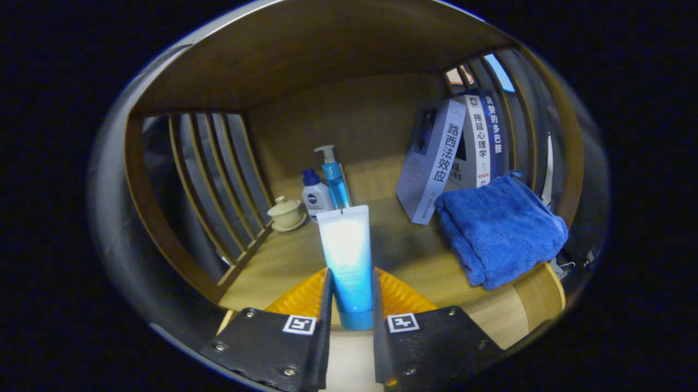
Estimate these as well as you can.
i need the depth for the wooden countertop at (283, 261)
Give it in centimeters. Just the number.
29.2
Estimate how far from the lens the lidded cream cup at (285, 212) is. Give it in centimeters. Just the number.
37.0
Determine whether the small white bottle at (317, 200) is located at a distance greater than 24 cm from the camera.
yes
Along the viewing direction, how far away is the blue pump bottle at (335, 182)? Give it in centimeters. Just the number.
37.5
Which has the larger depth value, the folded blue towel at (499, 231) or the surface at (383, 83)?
surface at (383, 83)
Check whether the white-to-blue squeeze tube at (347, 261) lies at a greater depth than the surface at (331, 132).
no
